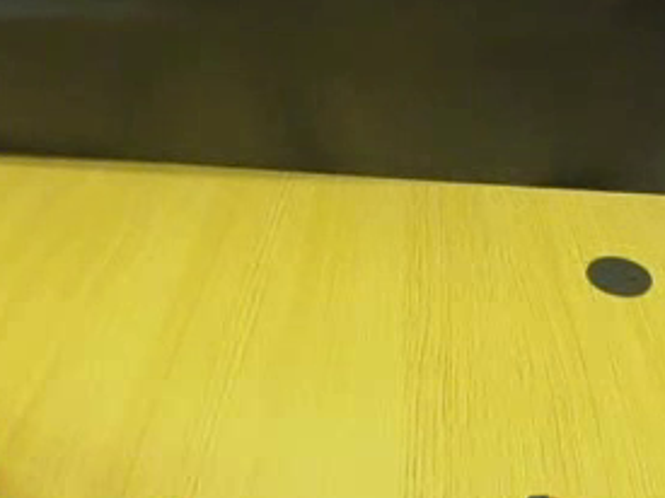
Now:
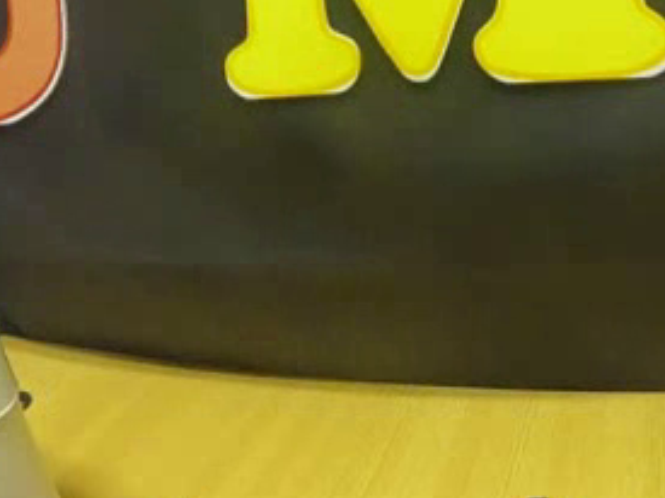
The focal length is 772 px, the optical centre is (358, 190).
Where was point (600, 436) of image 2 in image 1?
[356, 222]
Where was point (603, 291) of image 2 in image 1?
[357, 60]
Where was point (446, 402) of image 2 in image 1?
[191, 184]
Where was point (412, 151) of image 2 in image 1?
out of view
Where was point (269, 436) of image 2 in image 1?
[6, 216]
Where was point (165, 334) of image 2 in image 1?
out of view
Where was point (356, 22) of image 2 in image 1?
out of view
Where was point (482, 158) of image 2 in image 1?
out of view
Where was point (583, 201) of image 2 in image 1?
out of view
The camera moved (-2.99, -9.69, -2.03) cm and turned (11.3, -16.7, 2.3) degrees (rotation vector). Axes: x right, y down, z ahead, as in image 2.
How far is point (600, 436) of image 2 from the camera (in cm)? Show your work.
In image 1: (356, 222)
Lens distortion: too large to triangulate
Estimated depth ~ 63.3 cm
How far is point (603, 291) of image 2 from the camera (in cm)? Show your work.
In image 1: (357, 60)
Lens distortion: too large to triangulate
Estimated depth ~ 62.2 cm
